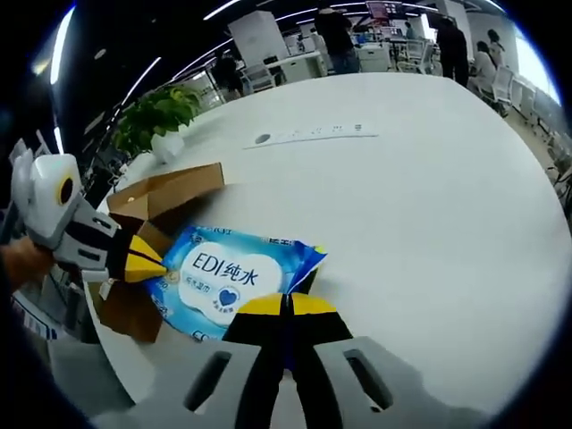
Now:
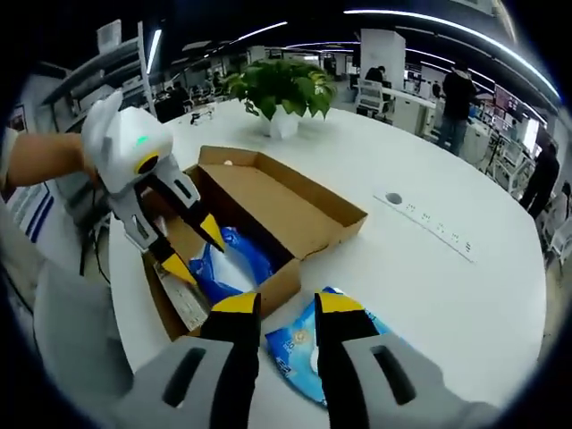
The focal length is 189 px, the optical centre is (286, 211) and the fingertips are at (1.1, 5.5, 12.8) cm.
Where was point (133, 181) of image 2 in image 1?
[63, 222]
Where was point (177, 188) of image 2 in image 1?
[96, 223]
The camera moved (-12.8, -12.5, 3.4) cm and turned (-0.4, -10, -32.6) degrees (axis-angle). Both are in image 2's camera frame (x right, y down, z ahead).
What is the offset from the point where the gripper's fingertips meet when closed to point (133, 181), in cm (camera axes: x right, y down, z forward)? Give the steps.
Match in image 1: (63, 222)
Lens distortion: too large to triangulate
Depth by eye ≈ 13.5 cm
Right of the camera ≈ -14.6 cm
Down from the camera ≈ -2.8 cm
Offset = (right, down, depth) - fingertips = (-14.6, -2.8, 13.5) - (1.1, 5.5, 12.8) = (-15.7, -8.3, 0.7) cm
Between the fingers? no
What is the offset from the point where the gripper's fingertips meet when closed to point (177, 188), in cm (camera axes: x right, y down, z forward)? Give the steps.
Match in image 1: (96, 223)
Lens distortion: too large to triangulate
Depth by eye ≈ 18.0 cm
Right of the camera ≈ -11.9 cm
Down from the camera ≈ -2.5 cm
Offset = (right, down, depth) - fingertips = (-11.9, -2.5, 18.0) - (1.1, 5.5, 12.8) = (-13.0, -8.0, 5.2) cm
Between the fingers? no
